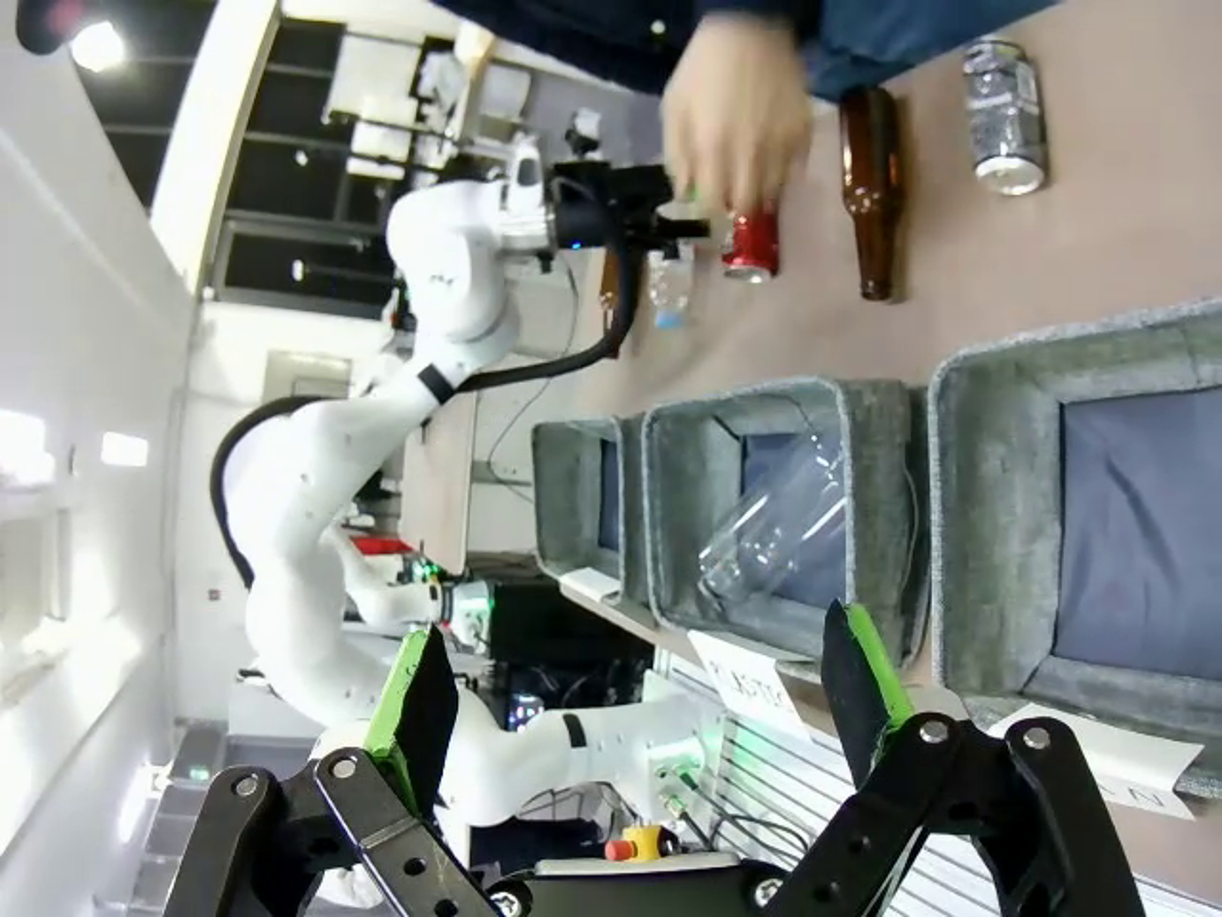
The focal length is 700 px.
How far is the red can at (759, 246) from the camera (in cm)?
72.6
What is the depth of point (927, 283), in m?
0.512
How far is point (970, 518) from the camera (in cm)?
39.1
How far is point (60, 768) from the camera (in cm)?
226.5
